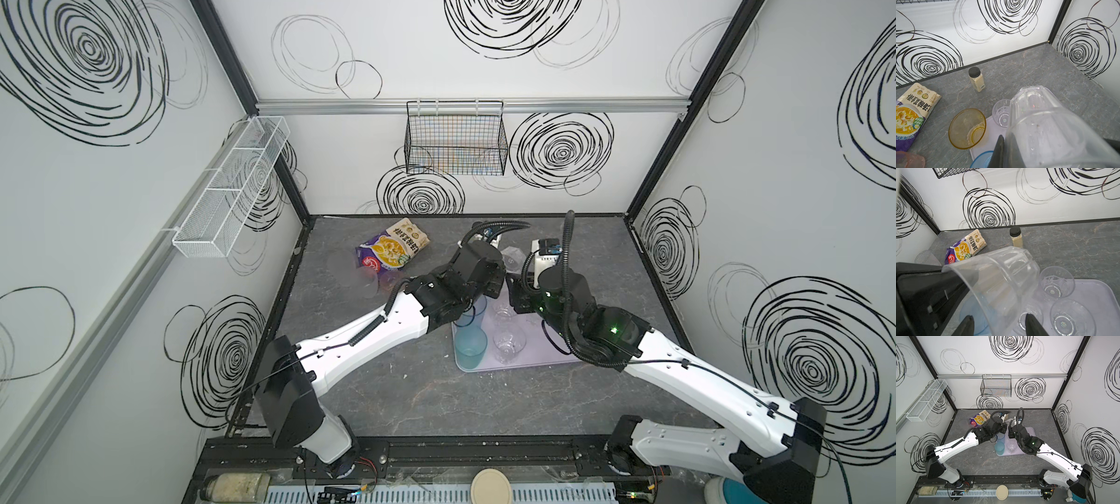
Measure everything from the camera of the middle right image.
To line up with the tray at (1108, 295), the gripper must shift right.
